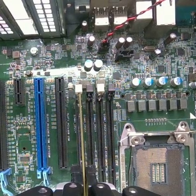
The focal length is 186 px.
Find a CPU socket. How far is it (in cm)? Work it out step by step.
Pixel: (156, 169)
Edges: (133, 174), (182, 173)
Span in pixels = sqrt((182 - 133)^2 + (174 - 173)^2) = 49 px
Real span: about 5.1 cm
Depth = focal length * real span / span in pixels = 186 * 5.1 / 49 = 19.4 cm
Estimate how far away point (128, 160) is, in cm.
18.8
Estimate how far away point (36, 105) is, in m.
0.183
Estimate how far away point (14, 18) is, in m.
0.153
